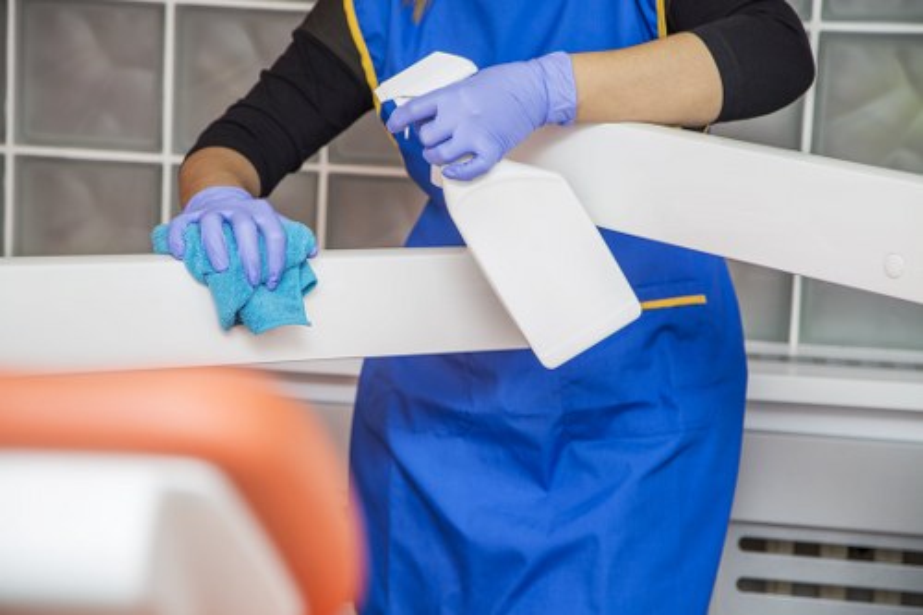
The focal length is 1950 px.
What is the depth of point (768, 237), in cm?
155.5
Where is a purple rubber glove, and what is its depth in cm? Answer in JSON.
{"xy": [490, 113], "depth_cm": 163.7}
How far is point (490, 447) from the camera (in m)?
2.029
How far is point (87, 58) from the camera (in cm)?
293.6
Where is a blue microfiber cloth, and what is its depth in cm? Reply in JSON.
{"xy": [237, 285], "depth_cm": 159.8}
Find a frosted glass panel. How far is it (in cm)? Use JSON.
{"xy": [85, 207], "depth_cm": 297.9}
